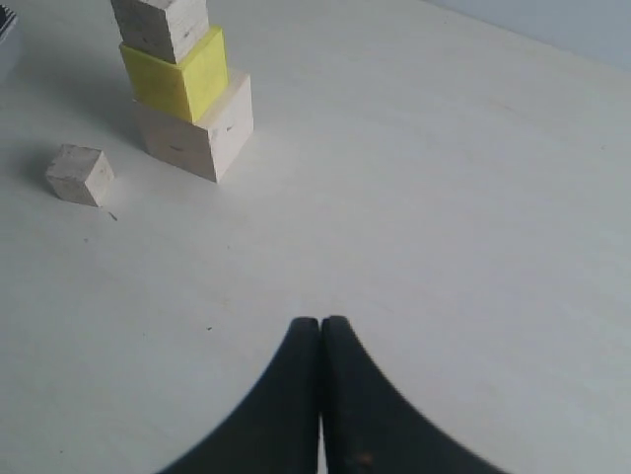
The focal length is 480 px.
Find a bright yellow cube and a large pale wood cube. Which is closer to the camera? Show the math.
Bright yellow cube: pixel (180, 89), depth ≈ 40.1 cm
Large pale wood cube: pixel (202, 147), depth ≈ 45.9 cm
Depths: 40.1 < 45.9
Answer: bright yellow cube
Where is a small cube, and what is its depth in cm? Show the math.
Location: (80, 173)
Edge pixels: (74, 201), (85, 148)
Apparent size = √((85 − 74)² + (201 − 148)²) = 54 px
Physical size ≈ 5.2 cm
Distance from the camera = focal length × physical size / apparent size = 480 × 5.2 / 54 = 46.2 cm
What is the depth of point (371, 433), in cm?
7.0
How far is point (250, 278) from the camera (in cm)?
44.6
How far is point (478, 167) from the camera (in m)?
0.530
